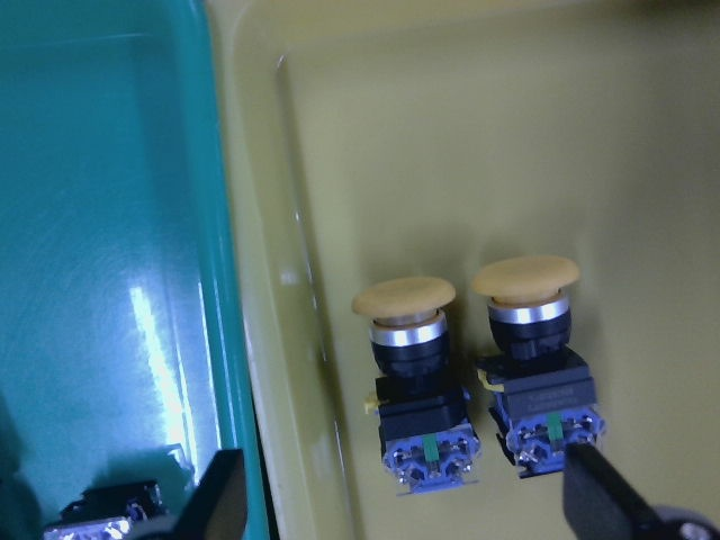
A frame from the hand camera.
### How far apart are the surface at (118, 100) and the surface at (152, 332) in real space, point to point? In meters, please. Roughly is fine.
0.10

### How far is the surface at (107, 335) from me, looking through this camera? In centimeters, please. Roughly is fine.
23

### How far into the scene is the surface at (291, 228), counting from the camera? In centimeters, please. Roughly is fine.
22

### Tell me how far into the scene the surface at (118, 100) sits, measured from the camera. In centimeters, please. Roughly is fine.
22

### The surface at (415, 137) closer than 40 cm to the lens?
Yep.

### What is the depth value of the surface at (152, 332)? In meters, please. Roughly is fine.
0.23

